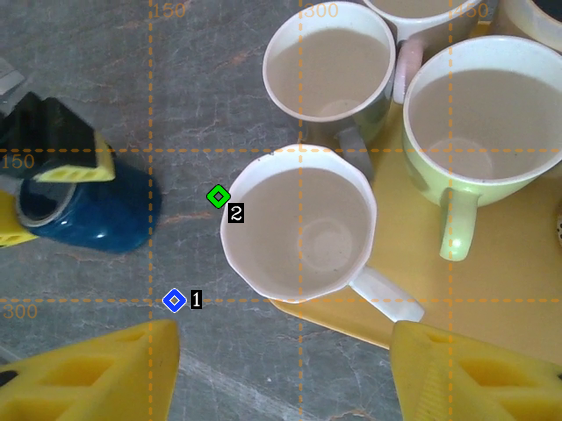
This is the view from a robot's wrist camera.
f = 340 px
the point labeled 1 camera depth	31.7 centimeters.
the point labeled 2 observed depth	32.8 centimeters.
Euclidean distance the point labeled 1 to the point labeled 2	10.5 centimeters.
